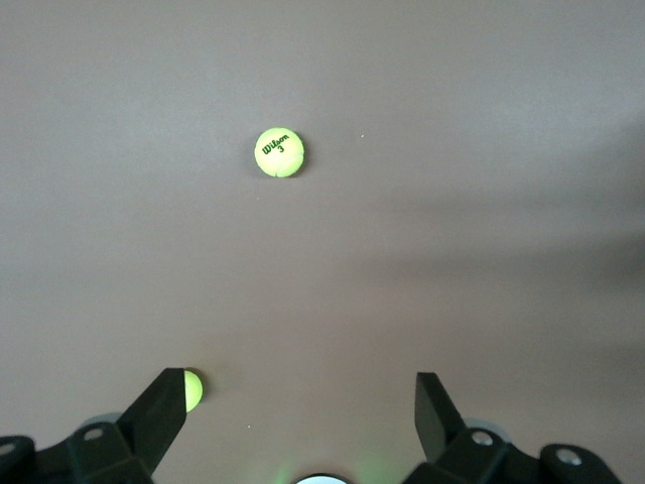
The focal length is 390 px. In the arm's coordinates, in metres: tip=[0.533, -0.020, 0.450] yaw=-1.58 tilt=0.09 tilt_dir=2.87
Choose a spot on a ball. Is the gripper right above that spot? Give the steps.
Ball: at (278, 146)
Going straight down, the gripper lands at: (325, 235)
Gap right in the image ≈ -0.059 m
Gap up in the image ≈ 0.130 m
Image right, in the arm's axes = (cos(yaw), sin(yaw)) = (cos(-1.58), sin(-1.58)) = (-0.009, -1.000)
Image up, in the arm's axes = (-sin(yaw), cos(yaw)) = (1.000, -0.009)
Move = gap right · image right + gap up · image up = -0.059 · (-0.009, -1.000) + 0.130 · (1.000, -0.009) = (0.131, 0.058) m
Target = tip + move = (0.533, -0.020) + (0.131, 0.058) = (0.664, 0.038) m
Length of the move = √(0.131² + 0.058²) = 0.143 m
Lined up (within 0.02 m)? 0.143 ≥ 0.02, so no
